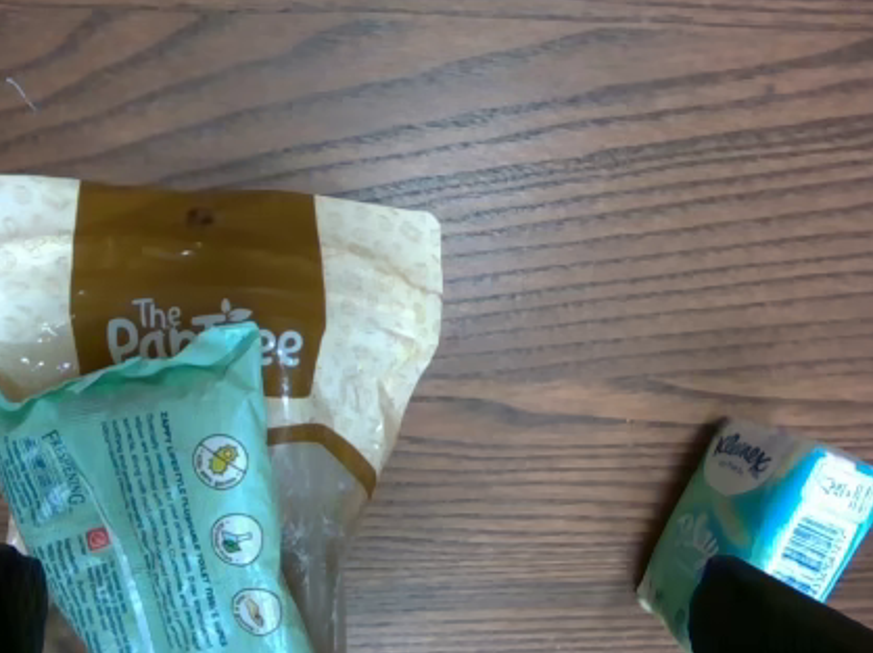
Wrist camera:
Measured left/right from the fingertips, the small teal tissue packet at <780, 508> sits 5 inches to the right.
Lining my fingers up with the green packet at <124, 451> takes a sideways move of 2 inches to the left.
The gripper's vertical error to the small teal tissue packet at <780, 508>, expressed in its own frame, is 2 inches down.
